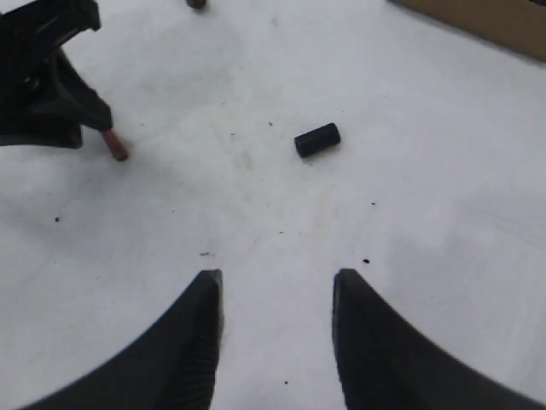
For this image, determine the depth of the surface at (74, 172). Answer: 0.342 metres.
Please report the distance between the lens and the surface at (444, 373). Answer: 0.070 metres.
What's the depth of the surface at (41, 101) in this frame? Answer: 0.248 metres.
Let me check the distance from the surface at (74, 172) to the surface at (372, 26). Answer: 0.284 metres.
